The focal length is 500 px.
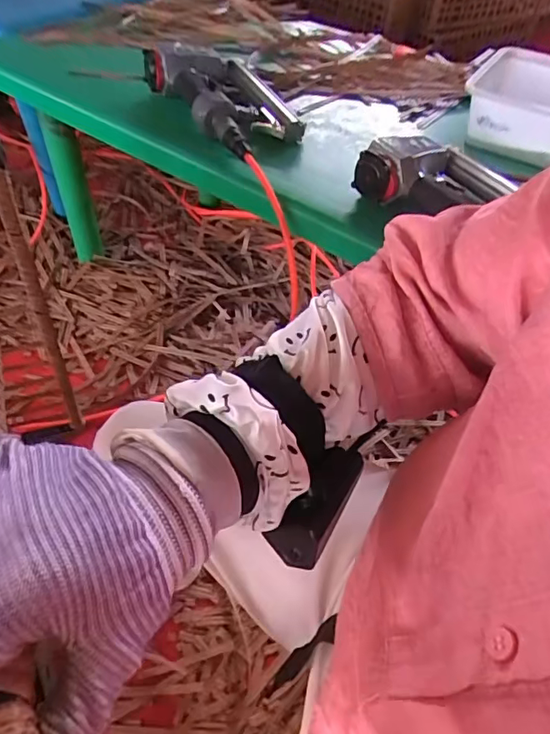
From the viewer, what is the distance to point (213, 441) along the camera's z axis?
0.223 m

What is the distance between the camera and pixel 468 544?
19.5 cm

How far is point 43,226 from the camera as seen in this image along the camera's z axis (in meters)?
1.283

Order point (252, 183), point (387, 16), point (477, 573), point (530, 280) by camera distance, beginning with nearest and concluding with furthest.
point (477, 573)
point (530, 280)
point (252, 183)
point (387, 16)

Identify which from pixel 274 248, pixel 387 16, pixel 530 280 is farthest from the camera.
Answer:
pixel 387 16

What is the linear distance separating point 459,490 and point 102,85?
805mm

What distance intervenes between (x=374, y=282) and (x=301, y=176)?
1.347 feet

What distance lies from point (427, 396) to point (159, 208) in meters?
1.274

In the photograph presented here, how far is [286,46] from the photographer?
2.909ft

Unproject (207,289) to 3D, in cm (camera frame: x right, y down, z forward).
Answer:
(-15.5, -18.0, 116.6)

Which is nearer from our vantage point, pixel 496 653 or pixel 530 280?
pixel 496 653

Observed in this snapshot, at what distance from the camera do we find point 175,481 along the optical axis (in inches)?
8.20

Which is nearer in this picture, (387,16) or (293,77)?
(293,77)

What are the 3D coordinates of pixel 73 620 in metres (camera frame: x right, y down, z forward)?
(-0.066, 0.083, 0.166)

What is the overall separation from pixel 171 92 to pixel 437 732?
2.685 ft

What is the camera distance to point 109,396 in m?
1.014

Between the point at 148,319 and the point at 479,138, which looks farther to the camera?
the point at 148,319

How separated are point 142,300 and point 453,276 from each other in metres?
0.978

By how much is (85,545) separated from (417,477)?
6.08 inches

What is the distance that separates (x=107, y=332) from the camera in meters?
1.101

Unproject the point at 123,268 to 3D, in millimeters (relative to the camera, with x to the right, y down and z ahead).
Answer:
(-353, -231, 1180)

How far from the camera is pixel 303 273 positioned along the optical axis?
1265 mm

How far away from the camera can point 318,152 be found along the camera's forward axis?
68.0 centimetres
